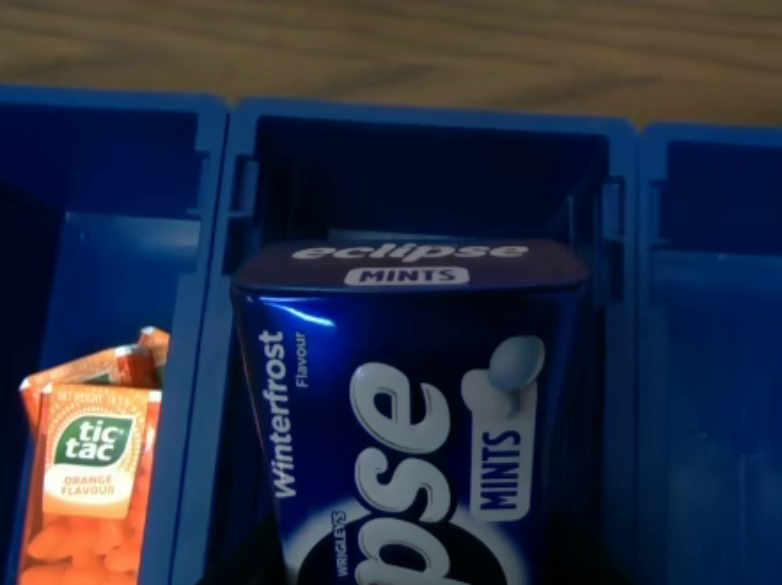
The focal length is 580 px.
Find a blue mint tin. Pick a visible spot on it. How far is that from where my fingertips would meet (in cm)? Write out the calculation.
Where the fingertips would meet: at (433, 503), depth ≈ 9.9 cm
Blue mint tin: at (410, 444), depth ≈ 6.2 cm
Ahead = object depth − fingertip depth = 6.2 − 9.9 = -3.7 cm
Right of the fingertips ≈ -0.3 cm
Down from the fingertips ≈ -1.8 cm
Straight-line distance = √(ahead² + right² + down²) = √((-3.7)² + (-0.3)² + (-1.8)²) = 4.1 cm
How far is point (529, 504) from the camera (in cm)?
6.5
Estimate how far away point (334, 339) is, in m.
0.060
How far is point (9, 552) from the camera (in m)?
0.183
